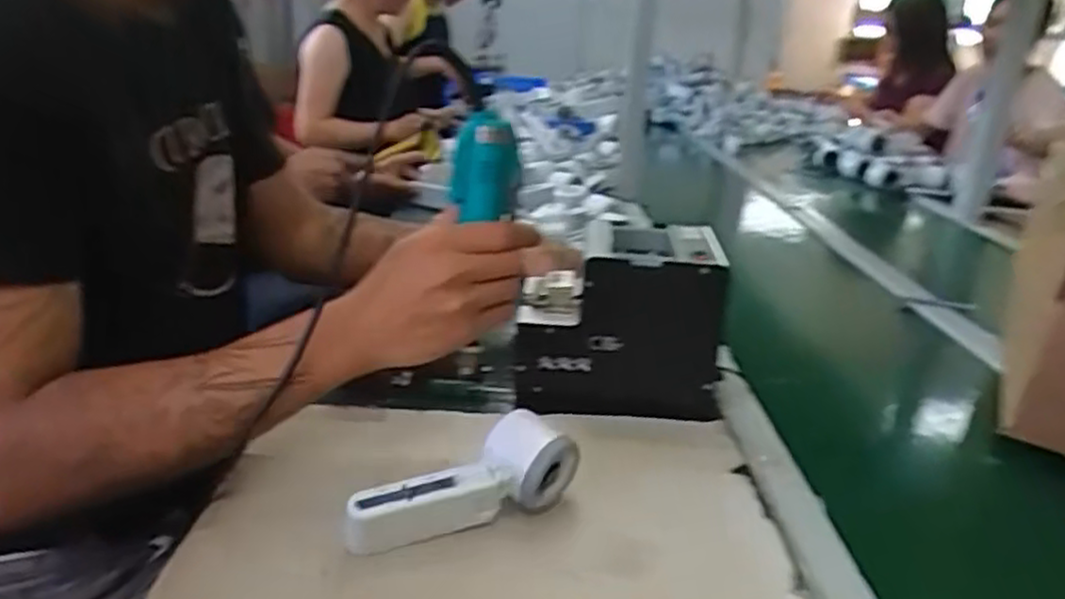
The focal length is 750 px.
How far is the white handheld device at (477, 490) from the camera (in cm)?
51.7
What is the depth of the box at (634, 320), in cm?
72.6
